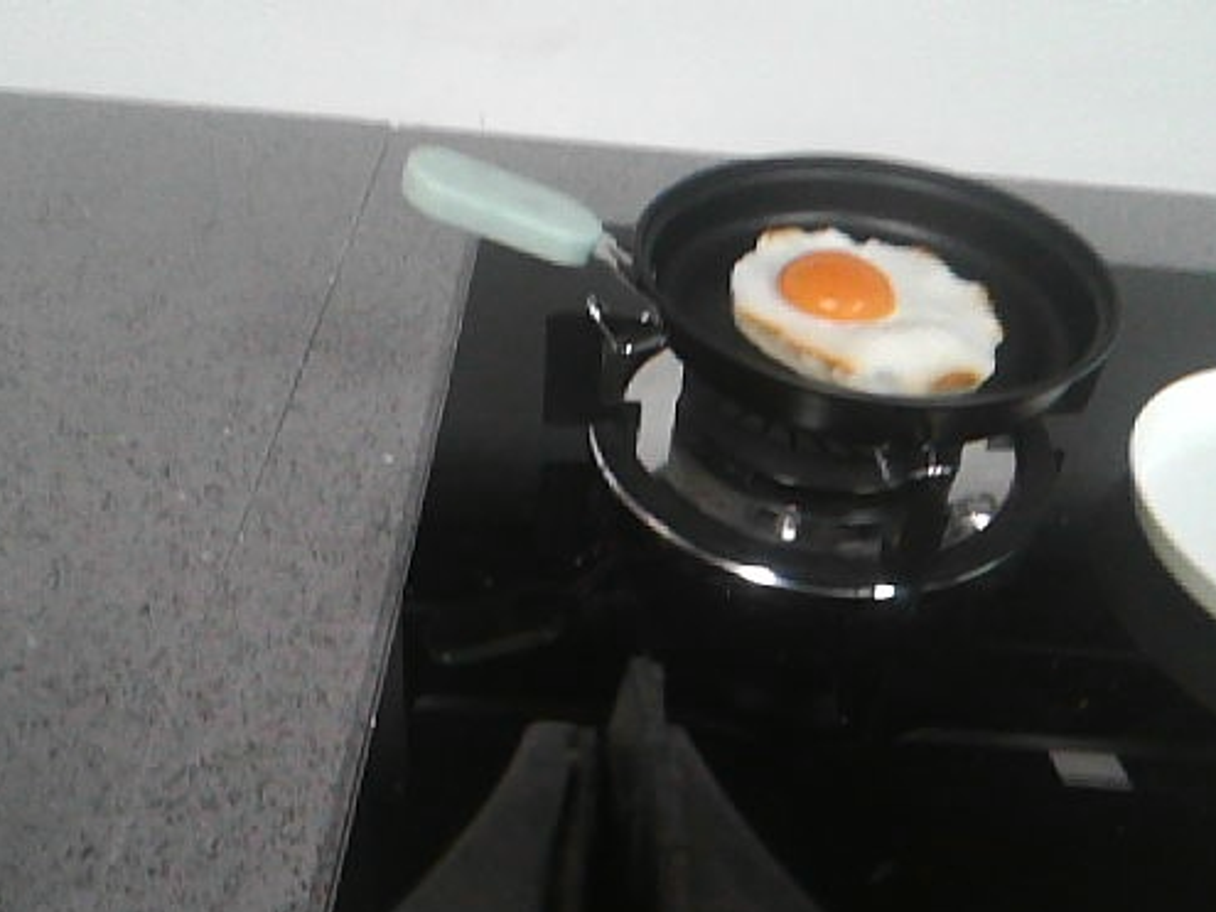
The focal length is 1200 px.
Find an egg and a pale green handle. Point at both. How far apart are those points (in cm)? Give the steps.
Egg: at (870, 318), depth ≈ 40.8 cm
Pale green handle: at (460, 190), depth ≈ 37.0 cm
Difference in the image plane ≈ 13.8 cm
Depth difference = 40.8 - 37.0 = 3.8 cm
Total distance = √(difference in the image plane² + depth difference²) = √(13.8² + 3.8²) = 14.3 cm
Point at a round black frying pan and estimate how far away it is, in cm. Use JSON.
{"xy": [1050, 283], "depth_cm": 43.6}
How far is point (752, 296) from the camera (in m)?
0.416
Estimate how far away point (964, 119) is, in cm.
67.3
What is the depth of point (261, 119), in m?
0.664
